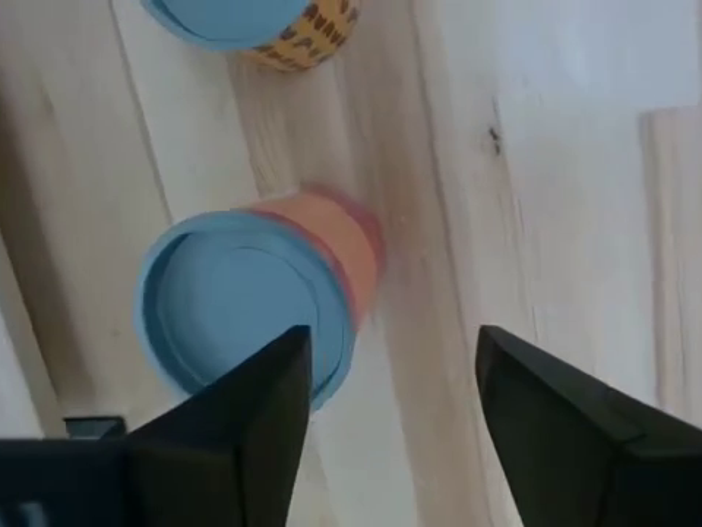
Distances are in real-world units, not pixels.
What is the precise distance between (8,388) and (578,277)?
24.7cm

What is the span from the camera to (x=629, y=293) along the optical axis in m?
0.190

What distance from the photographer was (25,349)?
206mm

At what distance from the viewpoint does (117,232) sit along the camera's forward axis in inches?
8.86

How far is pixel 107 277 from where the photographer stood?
232 mm

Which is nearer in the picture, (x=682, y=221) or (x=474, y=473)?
(x=682, y=221)

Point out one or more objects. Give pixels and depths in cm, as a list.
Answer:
- can (250,299): 13.3 cm

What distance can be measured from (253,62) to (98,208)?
10.1 cm

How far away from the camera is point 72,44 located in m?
0.206

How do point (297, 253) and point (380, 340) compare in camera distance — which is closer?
point (297, 253)

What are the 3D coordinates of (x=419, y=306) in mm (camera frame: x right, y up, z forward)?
(29, -19, 208)

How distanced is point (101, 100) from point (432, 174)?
149 millimetres

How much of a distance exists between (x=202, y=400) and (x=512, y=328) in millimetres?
161

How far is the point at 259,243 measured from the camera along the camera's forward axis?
0.128m

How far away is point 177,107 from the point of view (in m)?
0.205

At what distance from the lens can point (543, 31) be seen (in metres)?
0.173

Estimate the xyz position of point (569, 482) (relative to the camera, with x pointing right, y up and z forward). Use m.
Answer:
(0.032, -0.032, 0.069)

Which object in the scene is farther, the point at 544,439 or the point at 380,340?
the point at 380,340
